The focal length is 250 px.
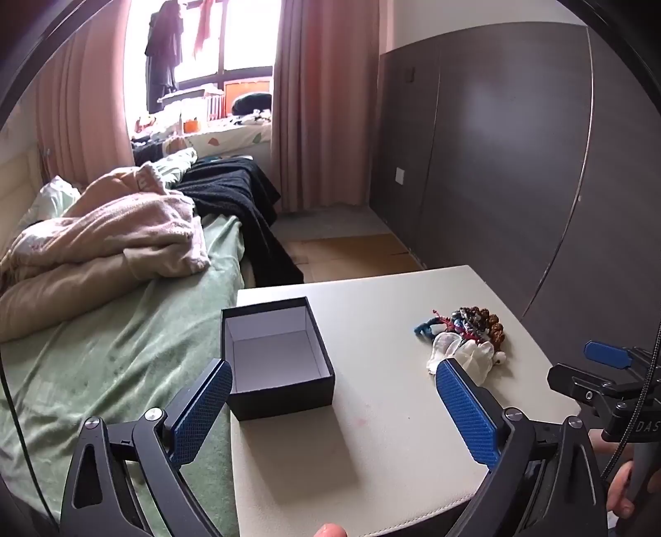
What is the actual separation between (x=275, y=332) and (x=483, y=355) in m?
0.26

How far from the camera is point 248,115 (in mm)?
1358

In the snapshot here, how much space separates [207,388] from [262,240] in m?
0.72

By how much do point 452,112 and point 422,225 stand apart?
1.895ft

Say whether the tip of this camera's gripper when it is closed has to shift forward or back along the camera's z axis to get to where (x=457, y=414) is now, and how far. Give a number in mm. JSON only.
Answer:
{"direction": "back", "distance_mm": 47}

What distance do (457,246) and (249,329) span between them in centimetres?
91.5

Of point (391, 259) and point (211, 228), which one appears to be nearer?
point (211, 228)

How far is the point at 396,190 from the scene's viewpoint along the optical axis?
1375 mm

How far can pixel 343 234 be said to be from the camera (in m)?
1.48

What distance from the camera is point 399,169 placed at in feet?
4.24

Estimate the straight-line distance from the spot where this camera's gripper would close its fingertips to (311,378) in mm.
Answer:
156

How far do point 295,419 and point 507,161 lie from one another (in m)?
0.88

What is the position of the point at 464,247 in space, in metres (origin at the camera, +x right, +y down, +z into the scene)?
(0.519, -0.158, 0.902)

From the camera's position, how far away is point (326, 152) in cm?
143.4

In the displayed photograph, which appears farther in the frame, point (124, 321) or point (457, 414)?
point (124, 321)

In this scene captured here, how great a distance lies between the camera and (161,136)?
4.762ft

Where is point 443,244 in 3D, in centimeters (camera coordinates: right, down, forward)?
(48.9, -19.1, 103.8)

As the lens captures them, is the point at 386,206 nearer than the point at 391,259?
No

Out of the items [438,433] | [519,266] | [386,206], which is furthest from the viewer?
[386,206]

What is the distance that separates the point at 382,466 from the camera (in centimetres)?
19.4

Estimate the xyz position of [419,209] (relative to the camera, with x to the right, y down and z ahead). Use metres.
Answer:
(0.434, -0.389, 1.171)

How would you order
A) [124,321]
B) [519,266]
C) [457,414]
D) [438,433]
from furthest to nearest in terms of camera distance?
[519,266], [124,321], [438,433], [457,414]

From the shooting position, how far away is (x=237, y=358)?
0.931 feet

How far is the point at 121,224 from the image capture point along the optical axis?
362mm

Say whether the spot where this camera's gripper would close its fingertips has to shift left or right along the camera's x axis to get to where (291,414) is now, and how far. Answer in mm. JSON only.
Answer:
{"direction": "left", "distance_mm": 42}

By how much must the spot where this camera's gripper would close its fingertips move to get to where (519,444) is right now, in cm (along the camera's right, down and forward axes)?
(5.4, 1.0, -8.3)

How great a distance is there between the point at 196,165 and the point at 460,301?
4.260 feet
